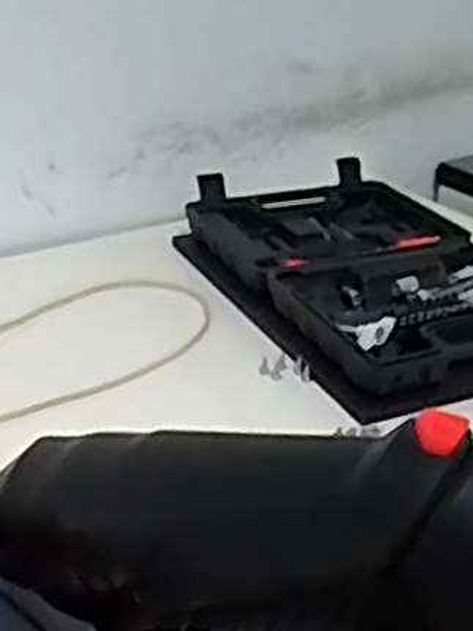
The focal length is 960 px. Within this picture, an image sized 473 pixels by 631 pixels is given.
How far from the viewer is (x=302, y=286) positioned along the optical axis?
0.72 meters

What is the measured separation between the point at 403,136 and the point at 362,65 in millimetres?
185

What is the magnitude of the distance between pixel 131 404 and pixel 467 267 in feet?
1.06

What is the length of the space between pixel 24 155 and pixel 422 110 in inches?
20.18

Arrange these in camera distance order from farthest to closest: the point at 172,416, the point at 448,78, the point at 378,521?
the point at 448,78 → the point at 172,416 → the point at 378,521

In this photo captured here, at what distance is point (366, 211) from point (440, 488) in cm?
77.0

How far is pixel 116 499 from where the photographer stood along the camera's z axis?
0.639 feet

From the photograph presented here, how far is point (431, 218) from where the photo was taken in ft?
2.90

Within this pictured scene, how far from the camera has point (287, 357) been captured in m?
0.69

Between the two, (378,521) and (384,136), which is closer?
(378,521)

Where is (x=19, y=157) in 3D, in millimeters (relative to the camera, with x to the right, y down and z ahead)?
(-184, -134, 851)

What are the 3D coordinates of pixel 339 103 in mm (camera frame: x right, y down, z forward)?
(108, -222, 1023)

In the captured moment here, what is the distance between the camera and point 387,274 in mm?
768

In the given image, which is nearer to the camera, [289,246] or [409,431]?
[409,431]

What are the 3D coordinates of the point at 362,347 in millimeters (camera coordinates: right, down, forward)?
(85, 22, 646)

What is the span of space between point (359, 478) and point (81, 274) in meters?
0.71

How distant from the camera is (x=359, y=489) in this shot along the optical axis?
0.18 metres

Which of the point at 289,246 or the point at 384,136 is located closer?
the point at 289,246

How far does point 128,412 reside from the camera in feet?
2.07

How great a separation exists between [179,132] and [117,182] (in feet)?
0.26

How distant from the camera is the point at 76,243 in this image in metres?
0.91

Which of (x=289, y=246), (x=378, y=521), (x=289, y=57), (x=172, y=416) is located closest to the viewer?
(x=378, y=521)

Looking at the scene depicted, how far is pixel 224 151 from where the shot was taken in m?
0.95
